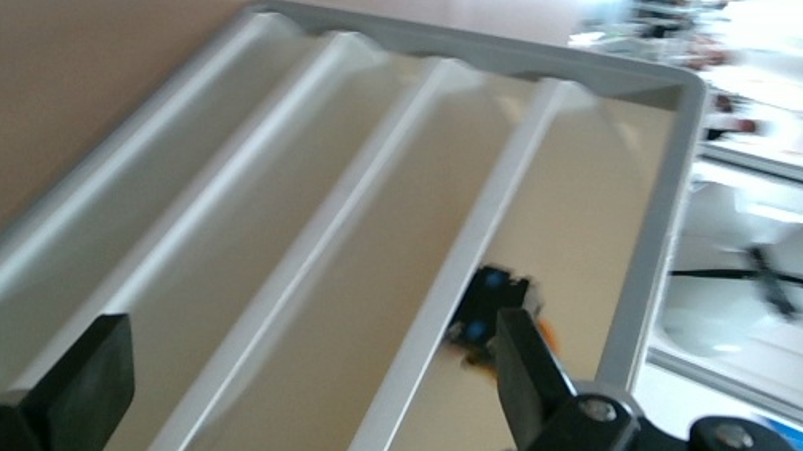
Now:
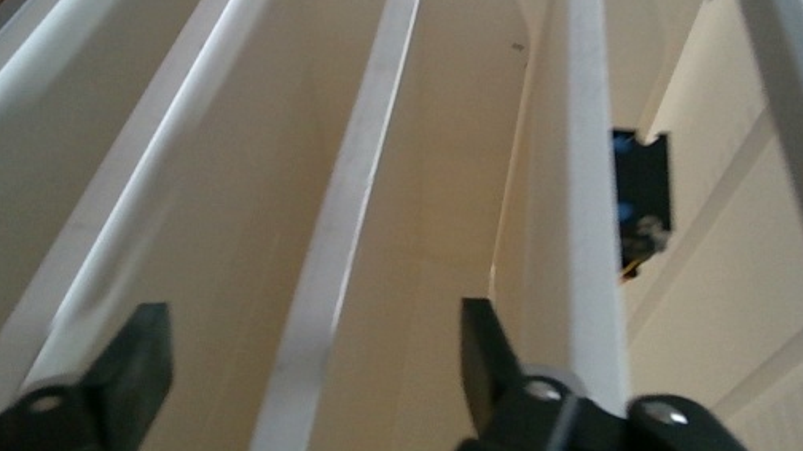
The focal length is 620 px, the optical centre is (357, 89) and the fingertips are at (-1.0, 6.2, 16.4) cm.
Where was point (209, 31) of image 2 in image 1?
[250, 139]
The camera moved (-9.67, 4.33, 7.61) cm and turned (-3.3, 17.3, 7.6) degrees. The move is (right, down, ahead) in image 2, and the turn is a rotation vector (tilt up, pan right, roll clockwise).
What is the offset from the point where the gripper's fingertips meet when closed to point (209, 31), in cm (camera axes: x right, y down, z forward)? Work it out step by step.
Match in image 1: (250, 139)
Lens distortion: small
Without the rotation = (250, 139) rotated by (3.3, -17.3, -7.6) degrees = (48, 135)
Parallax in x = 48 - 209 = -161 px
Pixels from centre = 48 - 357 = -309 px
Depth = (focal length · move right - pixels from centre · move ahead) / parallax = (620 · (-9.67) - (-309) · 7.61) / (-161) = (-5995.4 - (-2351.49)) / (-161) = -3643.91 / (-161) = 22.6 cm
Right of the camera = (x - centre x) · depth / focal length = (209 - 357) · 22.6 / 620 = -5.4 cm
Down from the camera = (y - centre y) · depth / focal length = (31 - 89) · 22.6 / 620 = -2.1 cm
From the fingertips = (right, down, depth) - fingertips = (-5.4, -2.1, 22.6) - (-1.0, 6.2, 16.4) = (-4.4, -8.3, 6.2) cm
Would the fingertips close on that exact spot? no
